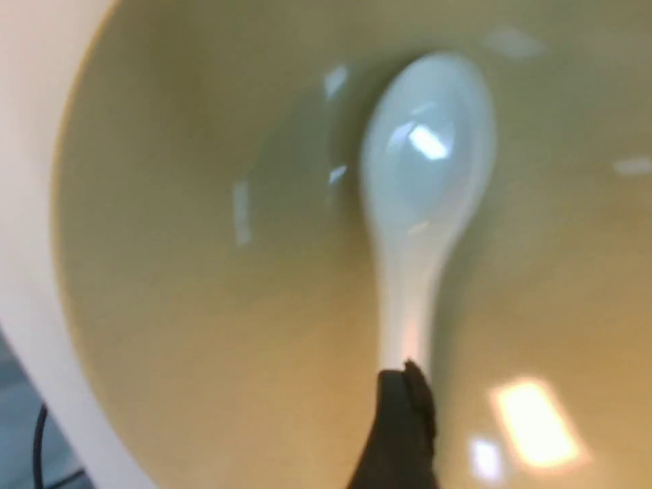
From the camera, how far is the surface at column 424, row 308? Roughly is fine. 225 millimeters
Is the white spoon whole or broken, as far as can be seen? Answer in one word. Whole
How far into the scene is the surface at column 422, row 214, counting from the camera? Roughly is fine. 217 millimeters
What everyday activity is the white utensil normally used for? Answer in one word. Eating
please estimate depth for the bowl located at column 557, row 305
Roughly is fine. 228 millimeters
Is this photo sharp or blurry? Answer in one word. Blurry
